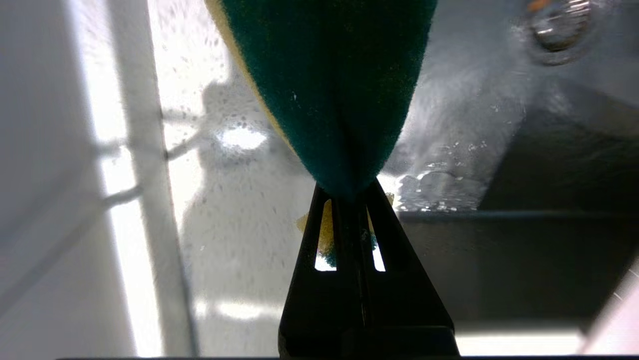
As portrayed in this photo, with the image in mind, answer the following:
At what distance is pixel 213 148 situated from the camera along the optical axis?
0.207 meters

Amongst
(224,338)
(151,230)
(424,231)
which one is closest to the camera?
(151,230)

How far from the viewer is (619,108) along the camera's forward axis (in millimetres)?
451

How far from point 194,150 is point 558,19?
48.7cm

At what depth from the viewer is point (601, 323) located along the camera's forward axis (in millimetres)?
272

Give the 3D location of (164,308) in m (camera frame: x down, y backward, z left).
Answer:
(0.077, -0.205, 0.099)

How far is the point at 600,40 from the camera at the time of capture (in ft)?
1.387

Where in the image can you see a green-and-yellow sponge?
[329, 90]

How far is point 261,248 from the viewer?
0.238 m

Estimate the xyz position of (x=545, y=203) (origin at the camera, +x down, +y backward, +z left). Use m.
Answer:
(0.025, -0.461, -0.322)

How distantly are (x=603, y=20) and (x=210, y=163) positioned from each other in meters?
0.524

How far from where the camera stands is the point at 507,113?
44.4 cm

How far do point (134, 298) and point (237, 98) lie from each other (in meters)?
0.135

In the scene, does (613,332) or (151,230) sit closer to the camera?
(151,230)

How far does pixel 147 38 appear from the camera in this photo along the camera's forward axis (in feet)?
0.584

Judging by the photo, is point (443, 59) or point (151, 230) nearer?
point (151, 230)

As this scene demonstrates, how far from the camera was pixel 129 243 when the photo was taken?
0.597ft

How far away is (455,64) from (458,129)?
0.283 ft
